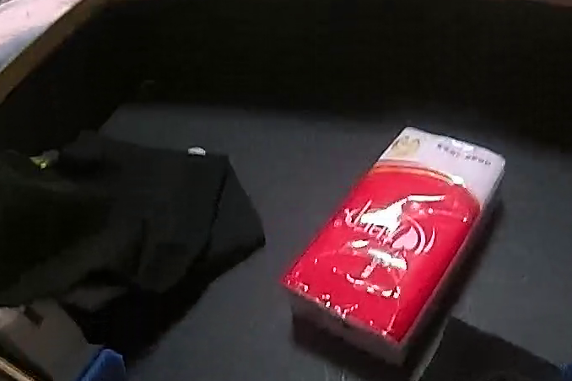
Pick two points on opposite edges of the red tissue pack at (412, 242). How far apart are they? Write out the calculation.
Physical span ≈ 5.0 cm
Edge pixels: (343, 202), (454, 266)
Span in the image = sqrt((454 - 343)^2 + (266 - 202)^2) = 128 px
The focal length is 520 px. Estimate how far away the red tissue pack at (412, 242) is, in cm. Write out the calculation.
Distance from the camera = focal length * physical span / span in the image = 520 * 5.0 / 128 = 20.3 cm
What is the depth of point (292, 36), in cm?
28.1
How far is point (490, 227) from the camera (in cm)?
21.7
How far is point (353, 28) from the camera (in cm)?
26.3
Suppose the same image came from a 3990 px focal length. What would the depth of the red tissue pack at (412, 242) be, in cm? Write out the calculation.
Distance from the camera = focal length * physical span / span in the image = 3990 * 5.0 / 128 = 155.9 cm
